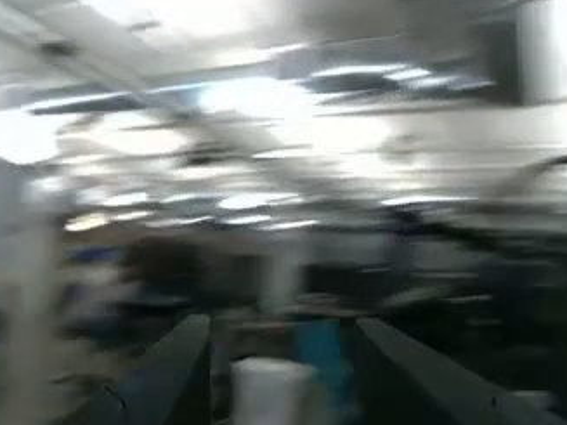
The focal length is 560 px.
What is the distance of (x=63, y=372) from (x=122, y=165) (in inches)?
74.31

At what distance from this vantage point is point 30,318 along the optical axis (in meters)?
4.479

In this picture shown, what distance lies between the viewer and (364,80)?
3.886 m

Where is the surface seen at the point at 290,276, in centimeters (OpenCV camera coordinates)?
(5.0, 59.2, 516.2)

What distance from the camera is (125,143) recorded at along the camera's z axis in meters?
5.059

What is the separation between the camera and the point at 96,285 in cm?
469.5

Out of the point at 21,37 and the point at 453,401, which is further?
the point at 21,37

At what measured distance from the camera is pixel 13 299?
4.416m

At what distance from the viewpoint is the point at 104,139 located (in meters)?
5.017

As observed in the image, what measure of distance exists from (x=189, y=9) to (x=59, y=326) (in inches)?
112.71

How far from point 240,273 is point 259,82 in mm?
1876

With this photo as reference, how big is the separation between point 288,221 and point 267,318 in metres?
0.909

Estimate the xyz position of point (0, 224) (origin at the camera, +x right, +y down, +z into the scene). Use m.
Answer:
(-2.340, 0.098, 4.448)

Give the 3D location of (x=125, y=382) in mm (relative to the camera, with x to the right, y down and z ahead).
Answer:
(-21, 23, 73)

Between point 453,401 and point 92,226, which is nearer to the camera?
point 453,401

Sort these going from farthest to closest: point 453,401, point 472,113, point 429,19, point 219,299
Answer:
point 219,299, point 472,113, point 429,19, point 453,401

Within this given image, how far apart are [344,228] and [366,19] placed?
222.0 centimetres

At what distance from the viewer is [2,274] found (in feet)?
14.423

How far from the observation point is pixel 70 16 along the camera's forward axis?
3520mm

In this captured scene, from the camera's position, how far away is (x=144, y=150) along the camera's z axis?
509.4 centimetres

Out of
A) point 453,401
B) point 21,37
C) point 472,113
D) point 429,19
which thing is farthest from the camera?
point 472,113

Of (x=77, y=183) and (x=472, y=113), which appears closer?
(x=472, y=113)

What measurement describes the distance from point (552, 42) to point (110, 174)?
11.646ft
